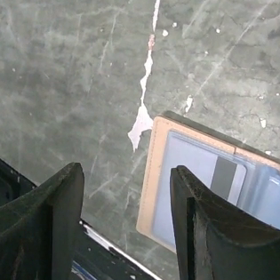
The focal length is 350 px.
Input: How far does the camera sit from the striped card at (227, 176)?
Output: about 0.219 m
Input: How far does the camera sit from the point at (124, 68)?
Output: about 0.246 m
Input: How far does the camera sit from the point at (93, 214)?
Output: about 0.325 m
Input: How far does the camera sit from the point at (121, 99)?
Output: about 0.258 m
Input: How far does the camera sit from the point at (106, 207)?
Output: about 0.311 m
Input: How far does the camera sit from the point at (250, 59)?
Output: about 0.190 m
